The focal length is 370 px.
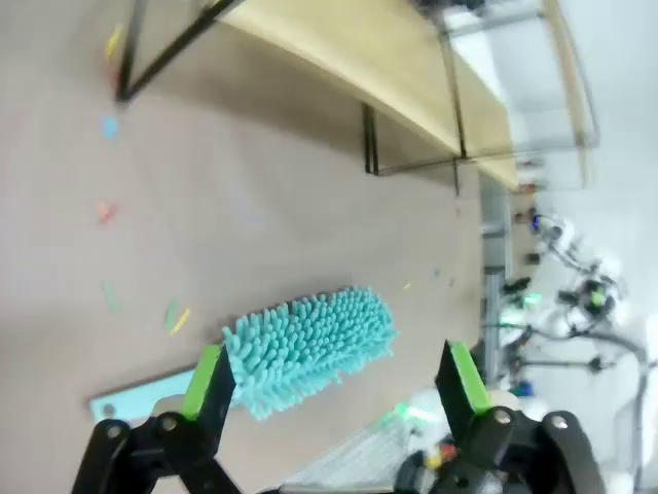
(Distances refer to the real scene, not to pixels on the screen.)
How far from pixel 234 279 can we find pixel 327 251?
6.26 inches

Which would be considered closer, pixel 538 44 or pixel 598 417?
pixel 538 44

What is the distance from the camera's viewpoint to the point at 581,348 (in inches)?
102.70

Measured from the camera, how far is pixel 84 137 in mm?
265

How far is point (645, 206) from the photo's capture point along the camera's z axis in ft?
7.649

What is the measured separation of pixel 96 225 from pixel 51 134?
0.297ft

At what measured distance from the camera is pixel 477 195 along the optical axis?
105.4cm

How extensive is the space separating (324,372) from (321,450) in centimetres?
16.8

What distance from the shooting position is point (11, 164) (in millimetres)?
214

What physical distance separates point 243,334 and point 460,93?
474mm

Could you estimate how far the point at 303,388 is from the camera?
392mm

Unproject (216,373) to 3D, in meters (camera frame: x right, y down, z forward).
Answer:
(-0.040, 0.043, 0.124)

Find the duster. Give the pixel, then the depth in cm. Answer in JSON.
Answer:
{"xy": [309, 346], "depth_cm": 40.3}

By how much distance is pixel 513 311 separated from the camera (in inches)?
79.60

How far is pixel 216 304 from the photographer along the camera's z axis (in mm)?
372

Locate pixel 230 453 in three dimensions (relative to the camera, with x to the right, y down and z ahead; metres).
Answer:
(-0.112, 0.230, 0.375)

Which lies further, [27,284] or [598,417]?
[598,417]

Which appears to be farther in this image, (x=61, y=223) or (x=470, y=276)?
(x=470, y=276)
